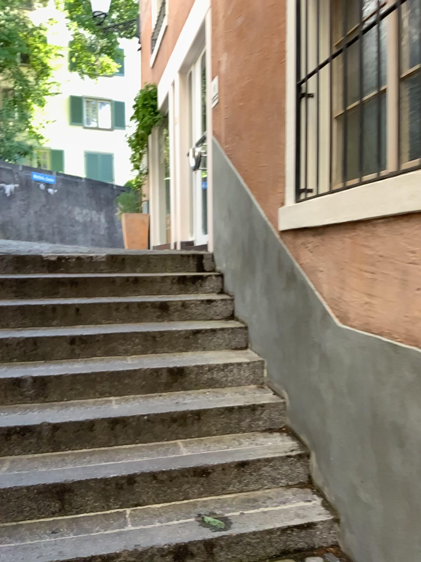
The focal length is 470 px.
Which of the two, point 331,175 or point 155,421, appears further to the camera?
point 155,421

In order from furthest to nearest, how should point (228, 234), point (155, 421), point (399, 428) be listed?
point (228, 234) > point (155, 421) > point (399, 428)

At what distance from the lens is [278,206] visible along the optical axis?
2598 mm

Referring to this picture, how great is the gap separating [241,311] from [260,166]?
3.35 ft

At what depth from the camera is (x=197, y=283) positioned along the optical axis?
12.4 feet

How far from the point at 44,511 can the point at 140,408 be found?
0.65 meters

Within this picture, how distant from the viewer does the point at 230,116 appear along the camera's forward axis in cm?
353

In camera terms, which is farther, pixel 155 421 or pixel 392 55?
pixel 155 421

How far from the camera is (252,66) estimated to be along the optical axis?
3.06 meters

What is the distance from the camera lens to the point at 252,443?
2.38m

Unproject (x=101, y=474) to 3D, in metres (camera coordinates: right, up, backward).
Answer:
(-0.49, -0.87, -2.10)

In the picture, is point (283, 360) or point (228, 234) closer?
point (283, 360)

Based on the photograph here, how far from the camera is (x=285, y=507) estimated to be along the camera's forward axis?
2.13 meters

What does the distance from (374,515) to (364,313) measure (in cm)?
76

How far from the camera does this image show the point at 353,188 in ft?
6.22

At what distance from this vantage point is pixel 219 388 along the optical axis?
2740 millimetres

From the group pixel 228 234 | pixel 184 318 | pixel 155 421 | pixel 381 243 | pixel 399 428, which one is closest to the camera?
pixel 399 428

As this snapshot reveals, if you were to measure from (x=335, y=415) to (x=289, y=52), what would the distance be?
1.82 metres

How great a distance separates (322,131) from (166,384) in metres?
1.62

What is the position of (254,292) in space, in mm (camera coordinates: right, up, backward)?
(281, -82, -3080)

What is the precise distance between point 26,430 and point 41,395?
0.25 m

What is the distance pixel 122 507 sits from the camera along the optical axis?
6.91ft

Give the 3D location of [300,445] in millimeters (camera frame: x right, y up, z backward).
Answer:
(452, -844, -2395)
